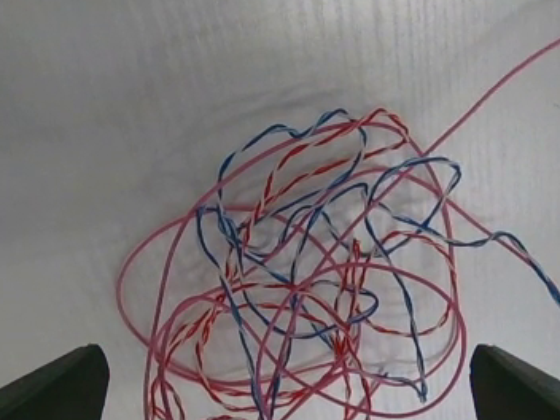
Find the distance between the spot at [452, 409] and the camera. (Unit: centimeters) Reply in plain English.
I'd estimate 23.0 centimetres.
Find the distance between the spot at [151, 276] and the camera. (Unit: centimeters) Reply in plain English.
I'd estimate 19.6 centimetres.
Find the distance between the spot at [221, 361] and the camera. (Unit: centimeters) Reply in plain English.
I'd estimate 21.0 centimetres.
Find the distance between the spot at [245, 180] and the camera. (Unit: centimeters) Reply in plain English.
I'd estimate 18.8 centimetres.
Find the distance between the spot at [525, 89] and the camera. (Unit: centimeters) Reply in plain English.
I'd estimate 18.8 centimetres.
